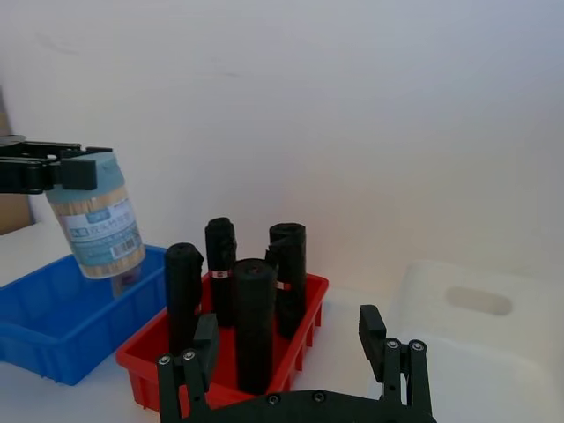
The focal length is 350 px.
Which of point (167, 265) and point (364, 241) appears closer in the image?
point (167, 265)

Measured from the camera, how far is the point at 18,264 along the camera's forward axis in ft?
2.233

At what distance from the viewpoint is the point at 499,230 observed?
1.575 feet

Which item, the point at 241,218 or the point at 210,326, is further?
the point at 241,218

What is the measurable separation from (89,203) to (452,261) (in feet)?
1.606

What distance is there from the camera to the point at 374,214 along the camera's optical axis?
1.784ft

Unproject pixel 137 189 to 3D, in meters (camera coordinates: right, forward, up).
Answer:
(-0.297, 0.720, 0.046)

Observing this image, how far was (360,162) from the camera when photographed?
1.723ft

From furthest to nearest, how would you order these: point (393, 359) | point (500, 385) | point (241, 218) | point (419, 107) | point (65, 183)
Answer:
point (241, 218) > point (419, 107) > point (500, 385) > point (65, 183) > point (393, 359)

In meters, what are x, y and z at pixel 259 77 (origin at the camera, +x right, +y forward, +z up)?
(-0.034, 0.544, 0.212)

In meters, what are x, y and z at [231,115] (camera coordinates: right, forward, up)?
(-0.083, 0.585, 0.163)

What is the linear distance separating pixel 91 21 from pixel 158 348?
0.589 meters

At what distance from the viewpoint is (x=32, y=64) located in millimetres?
715

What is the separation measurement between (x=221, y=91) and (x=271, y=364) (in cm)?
42.8

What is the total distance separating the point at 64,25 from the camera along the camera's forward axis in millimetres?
652

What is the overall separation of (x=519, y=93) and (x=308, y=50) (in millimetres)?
279

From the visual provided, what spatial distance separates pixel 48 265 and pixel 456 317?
0.602 metres

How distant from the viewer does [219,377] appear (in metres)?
0.422

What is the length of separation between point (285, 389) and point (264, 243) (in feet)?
0.985

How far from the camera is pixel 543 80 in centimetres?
40.8

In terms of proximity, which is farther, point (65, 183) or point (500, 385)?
point (500, 385)

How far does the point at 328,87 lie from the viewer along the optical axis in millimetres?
509

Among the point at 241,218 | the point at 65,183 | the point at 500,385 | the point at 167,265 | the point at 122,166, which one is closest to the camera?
the point at 65,183
